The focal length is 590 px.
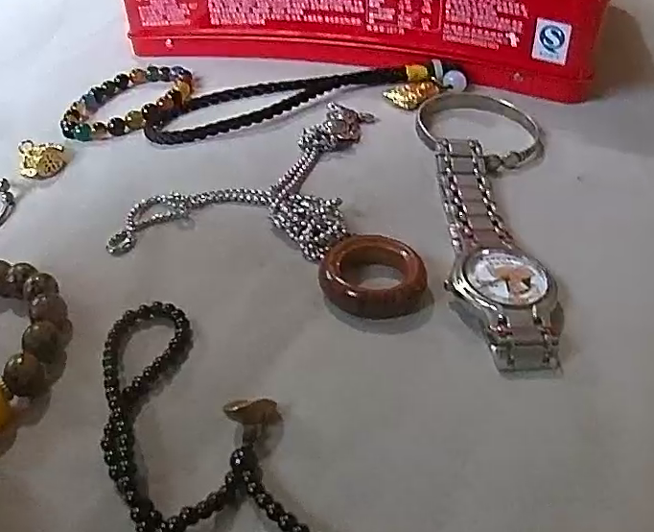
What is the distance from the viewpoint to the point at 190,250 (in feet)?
0.591

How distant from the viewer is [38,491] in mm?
121

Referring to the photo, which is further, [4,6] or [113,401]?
[4,6]

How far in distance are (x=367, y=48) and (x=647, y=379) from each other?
199 mm

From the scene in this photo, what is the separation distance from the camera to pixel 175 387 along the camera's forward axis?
0.142 metres

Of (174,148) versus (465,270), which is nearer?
(465,270)

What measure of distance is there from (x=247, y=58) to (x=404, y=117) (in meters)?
0.103

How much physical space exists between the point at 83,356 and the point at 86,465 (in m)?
0.035

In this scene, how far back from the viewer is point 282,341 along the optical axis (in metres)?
0.151

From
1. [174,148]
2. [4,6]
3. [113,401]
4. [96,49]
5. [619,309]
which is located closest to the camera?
[113,401]

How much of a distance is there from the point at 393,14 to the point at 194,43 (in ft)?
0.353

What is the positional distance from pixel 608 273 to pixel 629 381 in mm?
42

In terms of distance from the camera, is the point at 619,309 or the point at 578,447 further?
the point at 619,309

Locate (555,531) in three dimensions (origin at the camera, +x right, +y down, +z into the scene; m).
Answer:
(0.049, 0.055, 0.110)

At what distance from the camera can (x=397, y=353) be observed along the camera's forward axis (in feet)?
0.482

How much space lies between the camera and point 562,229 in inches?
7.22

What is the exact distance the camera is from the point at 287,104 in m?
0.235

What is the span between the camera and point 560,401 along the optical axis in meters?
0.134

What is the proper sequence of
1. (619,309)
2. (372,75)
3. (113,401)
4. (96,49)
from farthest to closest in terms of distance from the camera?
(96,49), (372,75), (619,309), (113,401)

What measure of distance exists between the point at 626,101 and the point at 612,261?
0.432ft

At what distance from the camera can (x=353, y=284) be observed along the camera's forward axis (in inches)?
6.15

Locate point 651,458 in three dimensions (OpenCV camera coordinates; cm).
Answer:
(7.9, 4.3, 12.1)

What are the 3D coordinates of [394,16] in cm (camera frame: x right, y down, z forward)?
(2.9, -11.7, 25.5)
